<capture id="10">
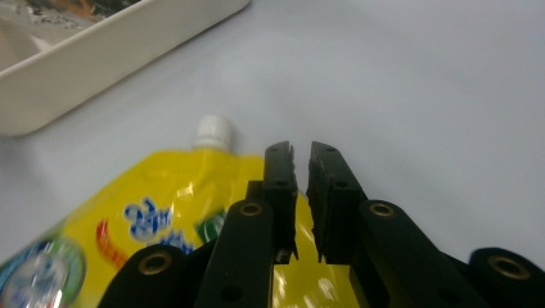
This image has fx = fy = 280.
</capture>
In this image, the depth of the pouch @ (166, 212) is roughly 13.6 cm.
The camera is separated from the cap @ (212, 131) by 16.7 cm.
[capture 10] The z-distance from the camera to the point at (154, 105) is 18.8 cm.
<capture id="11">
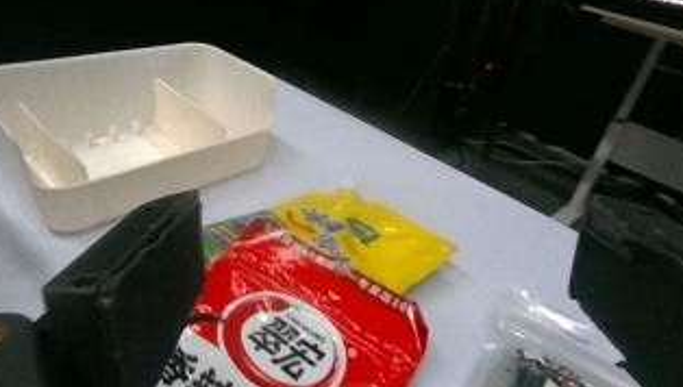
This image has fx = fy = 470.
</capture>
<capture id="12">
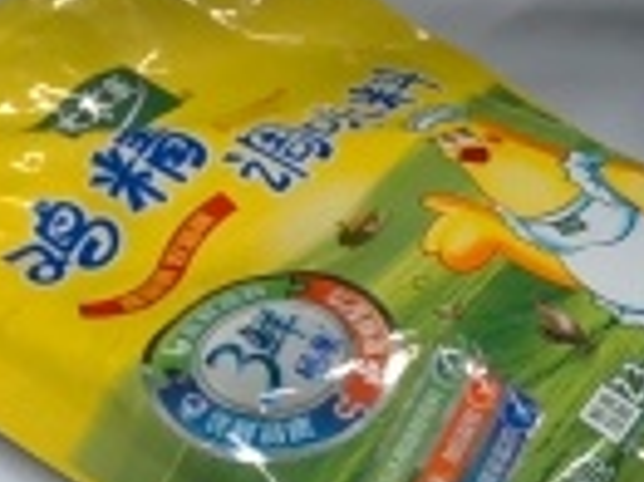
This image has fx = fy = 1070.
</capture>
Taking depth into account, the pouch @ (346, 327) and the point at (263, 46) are 9.5 cm apart.
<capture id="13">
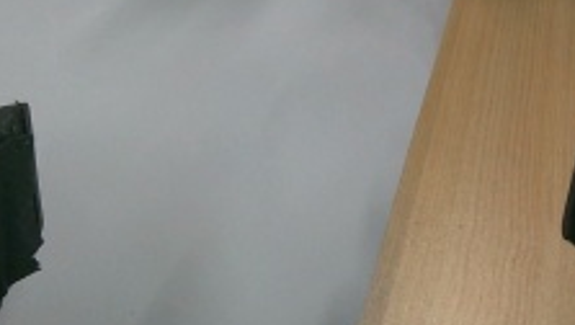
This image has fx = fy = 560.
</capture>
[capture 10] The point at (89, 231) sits 13.5 cm from the camera.
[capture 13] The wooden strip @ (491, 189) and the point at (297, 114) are 7.5 cm apart.
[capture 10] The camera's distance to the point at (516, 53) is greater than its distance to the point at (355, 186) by 12.2 cm.
